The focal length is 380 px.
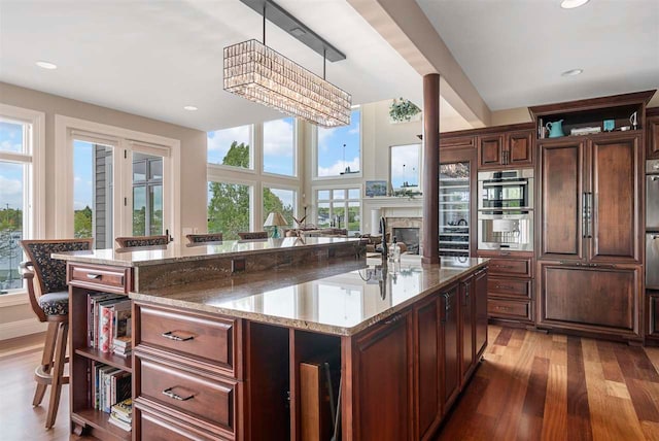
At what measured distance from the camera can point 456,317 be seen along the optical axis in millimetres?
2324

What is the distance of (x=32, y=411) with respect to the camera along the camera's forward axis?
2.42 m

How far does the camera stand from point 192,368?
5.00 ft

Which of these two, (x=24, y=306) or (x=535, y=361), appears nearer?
(x=535, y=361)

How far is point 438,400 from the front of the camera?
2.02 metres

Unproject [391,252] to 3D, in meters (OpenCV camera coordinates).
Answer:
(0.51, 0.27, 3.09)

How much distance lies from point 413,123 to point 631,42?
7002 millimetres

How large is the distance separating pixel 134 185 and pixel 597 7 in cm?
537

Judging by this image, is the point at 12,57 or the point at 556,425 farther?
the point at 12,57

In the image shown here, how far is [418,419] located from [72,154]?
4.79 m

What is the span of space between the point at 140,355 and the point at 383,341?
1.10m

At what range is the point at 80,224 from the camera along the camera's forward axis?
4.68 metres

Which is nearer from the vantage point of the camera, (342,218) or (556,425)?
(556,425)

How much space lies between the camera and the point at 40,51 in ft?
10.5

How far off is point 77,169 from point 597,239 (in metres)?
5.96

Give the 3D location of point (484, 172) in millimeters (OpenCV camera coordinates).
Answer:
(1855, -573, 4520)

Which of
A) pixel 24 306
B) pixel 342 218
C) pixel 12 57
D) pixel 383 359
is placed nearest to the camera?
pixel 383 359

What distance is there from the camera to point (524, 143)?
4.30 meters

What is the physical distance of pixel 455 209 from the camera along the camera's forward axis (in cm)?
480

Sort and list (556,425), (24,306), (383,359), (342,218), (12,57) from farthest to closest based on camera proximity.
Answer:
(342,218) > (24,306) > (12,57) > (556,425) > (383,359)

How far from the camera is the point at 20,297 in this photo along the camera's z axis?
4.08m

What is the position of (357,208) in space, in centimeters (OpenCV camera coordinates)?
(82, -34, 1091)

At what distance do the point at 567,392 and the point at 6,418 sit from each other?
3725 millimetres
